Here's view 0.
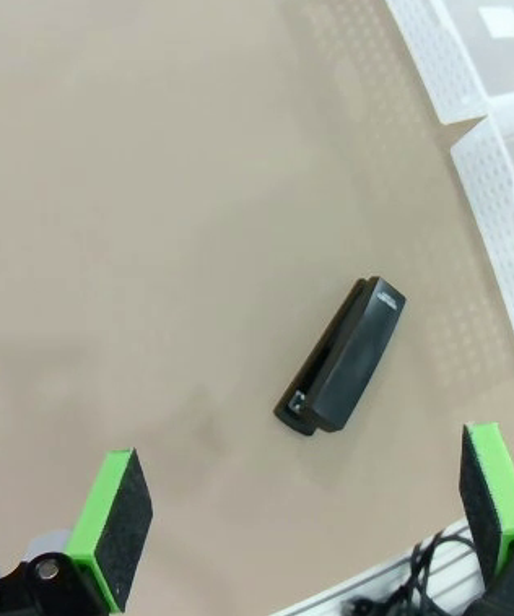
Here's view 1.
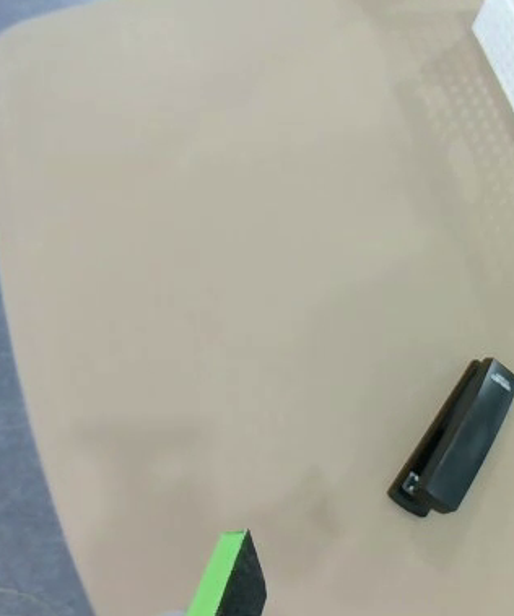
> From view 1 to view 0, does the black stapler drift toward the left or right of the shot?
left
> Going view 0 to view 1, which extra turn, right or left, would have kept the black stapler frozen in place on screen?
right
